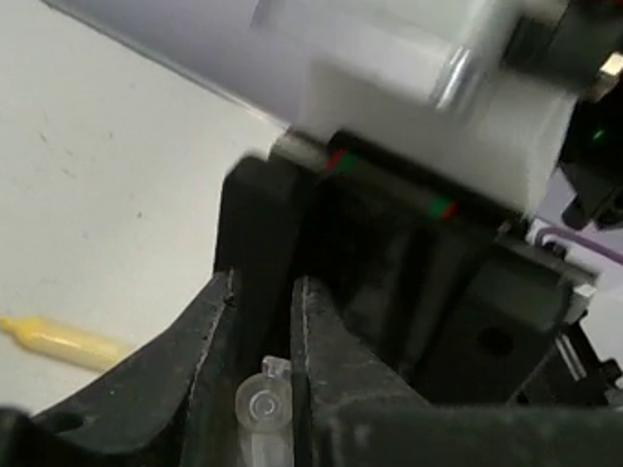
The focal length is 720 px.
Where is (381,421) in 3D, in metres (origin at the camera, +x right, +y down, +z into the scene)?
(0.003, 0.009, 0.035)

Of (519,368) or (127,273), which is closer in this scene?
(519,368)

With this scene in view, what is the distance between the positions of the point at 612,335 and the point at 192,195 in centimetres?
35.9

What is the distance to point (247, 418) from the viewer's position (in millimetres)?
129

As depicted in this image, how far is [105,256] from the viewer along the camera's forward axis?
0.568 meters

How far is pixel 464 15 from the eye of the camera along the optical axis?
0.375ft

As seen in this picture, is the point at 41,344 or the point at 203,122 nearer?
the point at 41,344

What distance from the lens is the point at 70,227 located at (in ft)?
1.871

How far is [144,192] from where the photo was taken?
2.042ft

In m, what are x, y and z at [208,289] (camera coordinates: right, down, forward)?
(-0.019, 0.010, 0.133)

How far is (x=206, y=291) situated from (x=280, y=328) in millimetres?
46

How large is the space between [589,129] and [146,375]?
205 millimetres

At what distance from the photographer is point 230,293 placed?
0.432ft

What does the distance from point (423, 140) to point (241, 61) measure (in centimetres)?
64.3

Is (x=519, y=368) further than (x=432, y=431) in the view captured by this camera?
Yes

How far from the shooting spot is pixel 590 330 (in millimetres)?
502

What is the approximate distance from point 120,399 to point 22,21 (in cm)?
70.6

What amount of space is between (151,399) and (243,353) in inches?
3.84

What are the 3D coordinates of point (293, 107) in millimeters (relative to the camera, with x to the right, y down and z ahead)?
(-21, -140, 796)

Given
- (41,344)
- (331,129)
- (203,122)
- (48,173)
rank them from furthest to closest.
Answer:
(203,122)
(48,173)
(41,344)
(331,129)

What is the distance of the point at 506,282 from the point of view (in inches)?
6.09

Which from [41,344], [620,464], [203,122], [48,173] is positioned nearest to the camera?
[620,464]

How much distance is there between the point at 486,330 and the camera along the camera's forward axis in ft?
0.508
